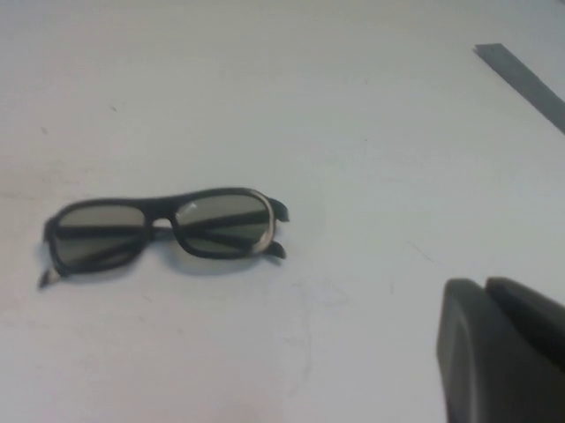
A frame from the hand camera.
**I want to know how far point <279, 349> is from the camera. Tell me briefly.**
In this image, the depth of point <279, 349> is roughly 12.2in.

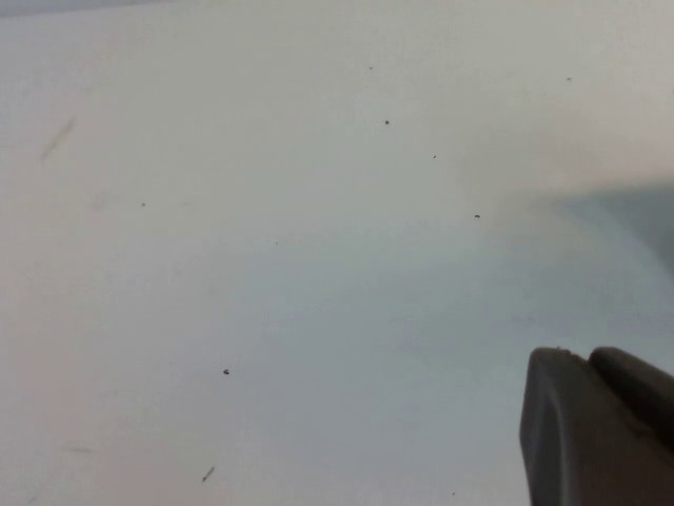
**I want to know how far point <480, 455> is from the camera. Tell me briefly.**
In this image, the depth of point <480, 455> is roughly 10.5in.

